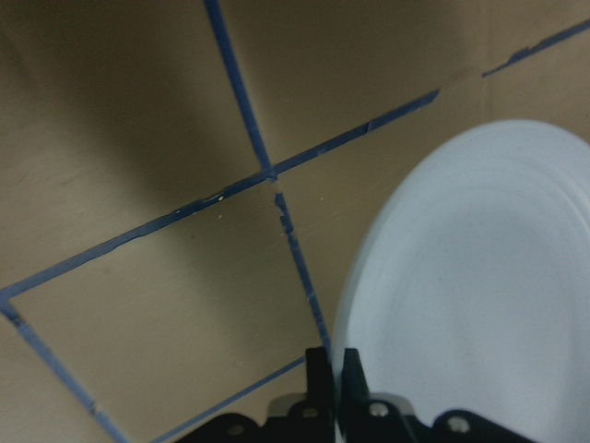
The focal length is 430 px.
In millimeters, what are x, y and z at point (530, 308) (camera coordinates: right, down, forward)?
(120, 44, 220)

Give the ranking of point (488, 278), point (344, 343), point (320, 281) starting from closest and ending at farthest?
point (344, 343), point (488, 278), point (320, 281)

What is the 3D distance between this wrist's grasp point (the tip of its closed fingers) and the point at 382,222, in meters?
0.072

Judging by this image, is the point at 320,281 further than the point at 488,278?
Yes

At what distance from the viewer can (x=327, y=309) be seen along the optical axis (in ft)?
1.655

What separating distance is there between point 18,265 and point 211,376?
23.2cm

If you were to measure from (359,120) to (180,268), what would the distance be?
22.0cm

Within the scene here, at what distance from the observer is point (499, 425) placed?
107mm

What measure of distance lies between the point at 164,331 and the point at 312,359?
0.317 meters

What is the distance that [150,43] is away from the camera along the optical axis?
310mm

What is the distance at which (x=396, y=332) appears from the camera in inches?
7.90

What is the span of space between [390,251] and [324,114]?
22.4cm

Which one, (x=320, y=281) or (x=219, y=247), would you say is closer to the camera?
(x=219, y=247)

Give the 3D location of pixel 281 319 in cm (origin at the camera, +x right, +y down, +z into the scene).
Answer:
(-1.8, 10.9, 48.3)

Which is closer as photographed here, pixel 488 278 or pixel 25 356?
pixel 488 278

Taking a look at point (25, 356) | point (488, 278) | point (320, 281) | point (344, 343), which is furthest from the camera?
point (320, 281)

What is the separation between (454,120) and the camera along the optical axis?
452mm

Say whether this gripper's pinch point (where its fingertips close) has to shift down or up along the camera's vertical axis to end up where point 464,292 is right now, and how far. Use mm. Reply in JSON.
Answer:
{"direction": "up", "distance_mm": 24}

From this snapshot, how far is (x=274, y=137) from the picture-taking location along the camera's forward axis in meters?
0.380

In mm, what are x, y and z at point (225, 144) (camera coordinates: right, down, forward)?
(-62, -67, 365)

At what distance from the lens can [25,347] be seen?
377 mm

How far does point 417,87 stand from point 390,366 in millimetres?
302

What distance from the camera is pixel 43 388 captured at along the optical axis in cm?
40.2

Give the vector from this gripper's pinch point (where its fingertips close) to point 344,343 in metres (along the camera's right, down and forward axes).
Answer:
(0.008, -0.005, 0.027)

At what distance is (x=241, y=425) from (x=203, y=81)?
288 mm

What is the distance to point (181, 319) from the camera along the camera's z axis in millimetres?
429

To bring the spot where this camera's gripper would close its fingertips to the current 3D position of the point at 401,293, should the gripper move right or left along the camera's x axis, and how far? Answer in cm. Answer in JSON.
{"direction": "right", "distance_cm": 3.7}
